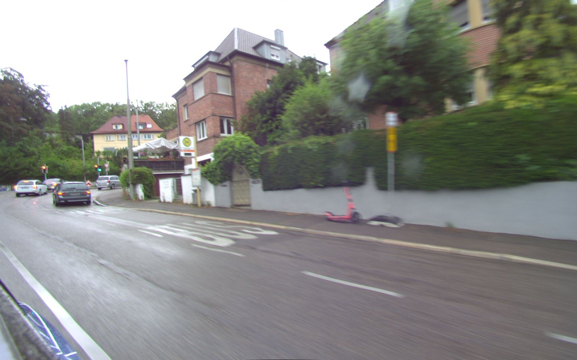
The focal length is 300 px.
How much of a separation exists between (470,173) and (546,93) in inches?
85.0

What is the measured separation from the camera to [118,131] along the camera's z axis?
7132cm

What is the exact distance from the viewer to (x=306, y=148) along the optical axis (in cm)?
1031

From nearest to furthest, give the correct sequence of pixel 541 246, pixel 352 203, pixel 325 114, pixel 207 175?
pixel 541 246
pixel 352 203
pixel 325 114
pixel 207 175

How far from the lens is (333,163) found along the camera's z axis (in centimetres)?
963

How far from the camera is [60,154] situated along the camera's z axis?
64.3 metres

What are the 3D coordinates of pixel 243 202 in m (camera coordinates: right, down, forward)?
(-1.74, 0.98, 12.95)

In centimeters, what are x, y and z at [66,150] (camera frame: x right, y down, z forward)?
(-4756, -610, 6547)

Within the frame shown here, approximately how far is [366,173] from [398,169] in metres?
0.99

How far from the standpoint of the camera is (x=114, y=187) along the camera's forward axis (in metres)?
37.0

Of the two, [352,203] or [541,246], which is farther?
[352,203]

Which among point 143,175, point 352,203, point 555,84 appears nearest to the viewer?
point 555,84

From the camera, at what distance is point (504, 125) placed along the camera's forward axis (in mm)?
6686

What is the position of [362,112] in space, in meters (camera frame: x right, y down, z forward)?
(2.51, -2.05, 9.58)

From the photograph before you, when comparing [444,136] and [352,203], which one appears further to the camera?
[352,203]

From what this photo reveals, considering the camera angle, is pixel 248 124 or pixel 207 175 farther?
pixel 248 124

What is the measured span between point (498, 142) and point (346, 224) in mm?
4124

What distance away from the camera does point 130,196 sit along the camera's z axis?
74.3ft

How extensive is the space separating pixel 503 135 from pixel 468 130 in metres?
0.71

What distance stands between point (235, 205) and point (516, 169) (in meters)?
9.96

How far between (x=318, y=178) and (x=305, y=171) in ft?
1.86

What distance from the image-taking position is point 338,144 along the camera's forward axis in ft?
31.2

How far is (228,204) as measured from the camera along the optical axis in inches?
527
